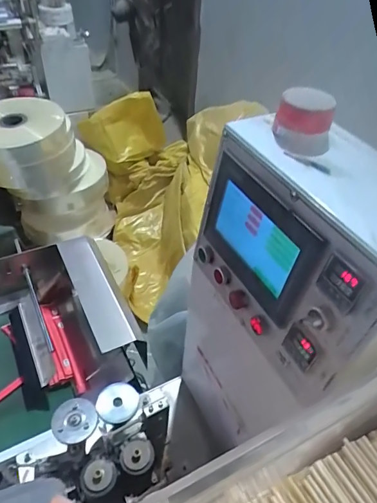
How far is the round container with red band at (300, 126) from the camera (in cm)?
47.6
